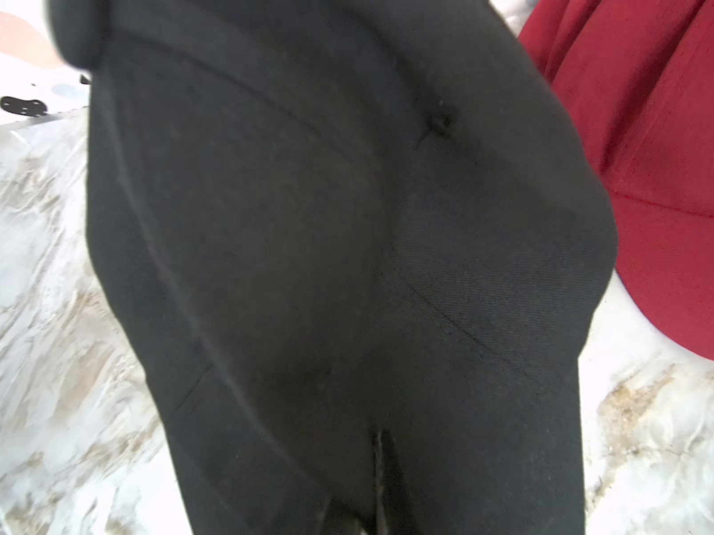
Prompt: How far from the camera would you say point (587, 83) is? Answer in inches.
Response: It's 6.9 inches away.

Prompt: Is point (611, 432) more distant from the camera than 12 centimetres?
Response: yep

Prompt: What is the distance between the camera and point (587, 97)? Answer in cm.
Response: Maybe 17.5 centimetres.

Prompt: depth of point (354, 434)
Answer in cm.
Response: Point (354, 434) sits about 9.3 centimetres away.

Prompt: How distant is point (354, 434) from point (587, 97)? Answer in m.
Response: About 0.214 metres.

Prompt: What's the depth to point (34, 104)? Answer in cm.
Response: Its depth is about 34.9 centimetres.

